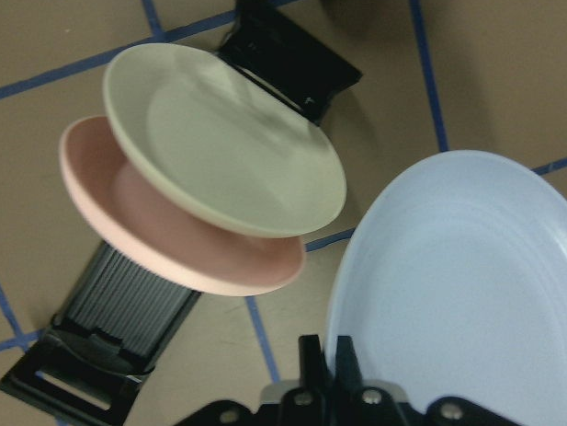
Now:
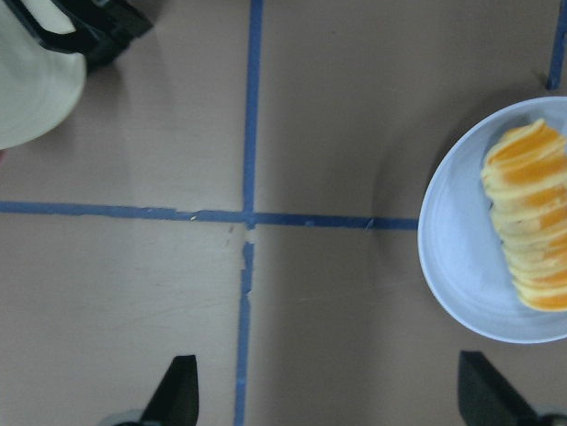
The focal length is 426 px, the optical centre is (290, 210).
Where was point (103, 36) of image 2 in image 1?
[326, 101]
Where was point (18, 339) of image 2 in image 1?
hidden
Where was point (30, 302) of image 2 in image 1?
[305, 328]
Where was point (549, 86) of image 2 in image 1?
out of view
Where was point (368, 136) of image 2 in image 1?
[532, 103]
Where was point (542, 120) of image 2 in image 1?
out of view
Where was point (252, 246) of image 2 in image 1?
hidden
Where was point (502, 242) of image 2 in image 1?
out of view
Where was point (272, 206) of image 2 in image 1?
hidden
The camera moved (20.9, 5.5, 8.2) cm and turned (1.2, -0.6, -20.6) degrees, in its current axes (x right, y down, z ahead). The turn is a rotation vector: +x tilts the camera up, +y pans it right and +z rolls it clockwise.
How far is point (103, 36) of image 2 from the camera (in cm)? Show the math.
Match in image 1: (326, 101)
Lens distortion: small
Corrected for the turn = (326, 101) rotated by (-1.2, 0.6, 20.6) degrees = (365, 130)
Parallax in x = 365 - 103 = 262 px
Pixels from centre = 365 - 290 = 75 px
Depth = (focal length · move right - pixels from centre · move ahead) / parallax = (426 · 20.9 - 75 · 8.2) / 262 = (8903.4 - 615) / 262 = 8288.4 / 262 = 31.6 cm
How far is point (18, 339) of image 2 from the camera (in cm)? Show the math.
Match in image 1: hidden, so can't triangulate
Depth ≈ 39.5 cm
